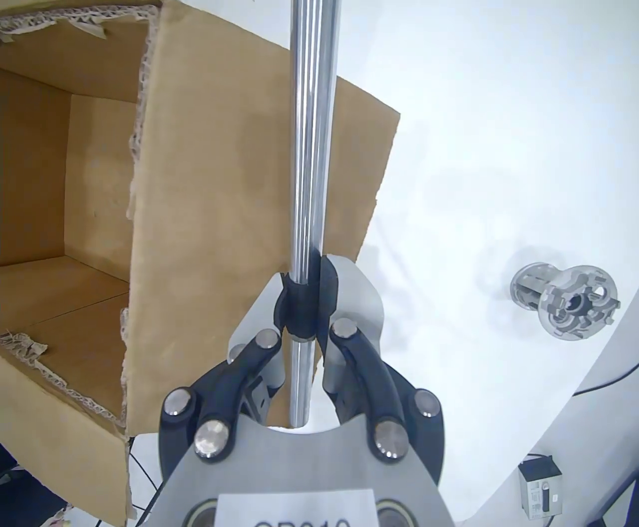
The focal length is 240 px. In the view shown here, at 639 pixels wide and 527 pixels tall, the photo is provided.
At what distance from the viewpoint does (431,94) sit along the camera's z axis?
8.17 inches

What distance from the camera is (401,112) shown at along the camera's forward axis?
0.708ft

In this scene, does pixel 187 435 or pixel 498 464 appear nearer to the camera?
pixel 187 435

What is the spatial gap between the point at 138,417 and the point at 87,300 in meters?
0.200

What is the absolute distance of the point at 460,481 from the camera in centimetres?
27.2

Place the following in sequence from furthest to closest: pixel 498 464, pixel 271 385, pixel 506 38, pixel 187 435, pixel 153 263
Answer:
pixel 498 464
pixel 506 38
pixel 153 263
pixel 271 385
pixel 187 435

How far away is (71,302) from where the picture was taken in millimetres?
256

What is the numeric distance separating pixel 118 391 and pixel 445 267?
296mm

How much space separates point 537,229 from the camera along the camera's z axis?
0.210 metres

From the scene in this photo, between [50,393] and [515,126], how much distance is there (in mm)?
424

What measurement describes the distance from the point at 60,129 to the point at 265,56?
351 mm

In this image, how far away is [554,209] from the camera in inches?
8.01

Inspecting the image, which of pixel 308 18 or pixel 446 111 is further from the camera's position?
pixel 446 111

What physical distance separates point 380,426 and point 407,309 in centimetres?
20.8

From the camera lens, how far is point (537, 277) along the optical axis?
199 mm

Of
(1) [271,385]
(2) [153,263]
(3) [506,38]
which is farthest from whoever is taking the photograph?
(3) [506,38]

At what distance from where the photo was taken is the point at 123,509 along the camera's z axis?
0.539 feet

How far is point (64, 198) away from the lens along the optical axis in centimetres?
31.2

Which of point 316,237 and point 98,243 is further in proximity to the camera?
point 98,243

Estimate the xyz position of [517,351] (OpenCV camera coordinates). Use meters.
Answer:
(0.204, 0.088, 0.234)

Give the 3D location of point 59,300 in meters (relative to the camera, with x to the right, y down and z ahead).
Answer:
(-0.280, 0.041, 0.252)

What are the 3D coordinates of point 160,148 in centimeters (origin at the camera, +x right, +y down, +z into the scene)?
(-6.9, -5.1, 10.5)

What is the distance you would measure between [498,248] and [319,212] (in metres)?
0.210
